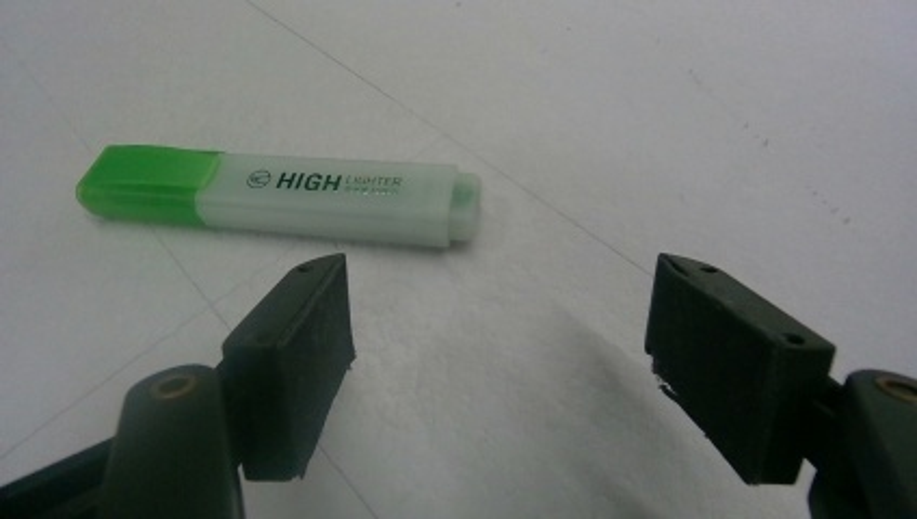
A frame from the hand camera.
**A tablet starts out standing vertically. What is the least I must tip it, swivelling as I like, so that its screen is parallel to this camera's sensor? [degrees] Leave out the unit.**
58

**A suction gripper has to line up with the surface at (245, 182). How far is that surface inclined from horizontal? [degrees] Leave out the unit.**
6

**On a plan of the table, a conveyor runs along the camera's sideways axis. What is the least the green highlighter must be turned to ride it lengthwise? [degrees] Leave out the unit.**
7

